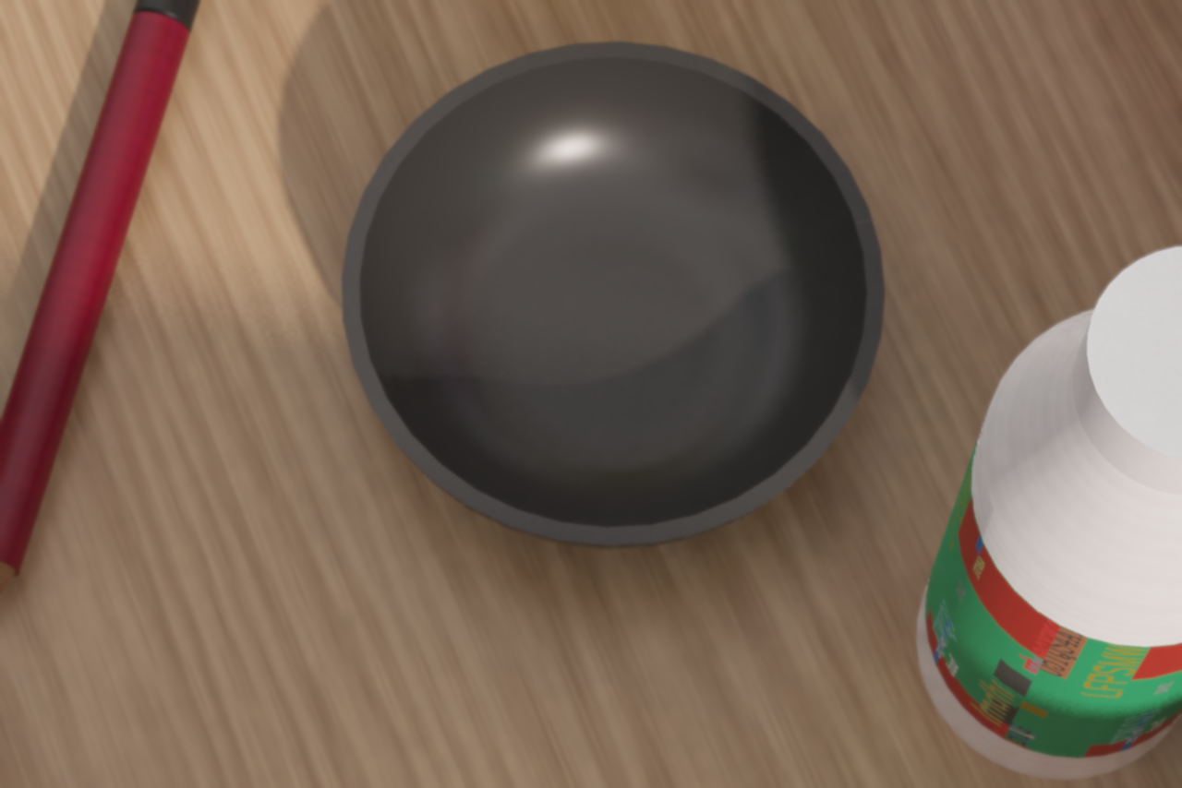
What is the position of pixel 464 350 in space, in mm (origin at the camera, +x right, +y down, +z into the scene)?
(-22, -8, 555)

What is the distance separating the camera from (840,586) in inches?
21.47

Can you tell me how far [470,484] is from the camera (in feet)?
1.746

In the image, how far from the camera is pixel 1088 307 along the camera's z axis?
22.17 inches

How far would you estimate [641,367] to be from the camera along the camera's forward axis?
55.5 centimetres

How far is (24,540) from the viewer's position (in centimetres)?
54.0

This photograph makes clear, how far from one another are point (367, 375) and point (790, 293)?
7.6 cm

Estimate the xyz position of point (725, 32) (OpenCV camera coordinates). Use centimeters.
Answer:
(2.4, -6.5, 58.1)

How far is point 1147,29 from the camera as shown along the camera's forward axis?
0.582m

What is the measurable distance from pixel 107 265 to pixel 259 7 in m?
0.059

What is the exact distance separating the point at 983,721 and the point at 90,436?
0.159m

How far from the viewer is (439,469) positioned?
0.525 m

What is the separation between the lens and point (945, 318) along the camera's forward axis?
0.562 metres

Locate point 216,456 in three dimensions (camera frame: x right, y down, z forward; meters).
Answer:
(-0.064, 0.011, 0.553)

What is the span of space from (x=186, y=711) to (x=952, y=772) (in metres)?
0.127

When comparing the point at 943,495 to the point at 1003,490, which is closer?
the point at 1003,490

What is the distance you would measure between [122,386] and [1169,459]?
0.212m

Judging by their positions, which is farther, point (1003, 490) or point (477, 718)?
point (477, 718)

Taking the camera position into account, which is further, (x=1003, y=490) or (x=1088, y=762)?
(x=1088, y=762)

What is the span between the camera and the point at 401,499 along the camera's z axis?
550 mm

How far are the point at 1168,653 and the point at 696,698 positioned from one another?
3.95 inches
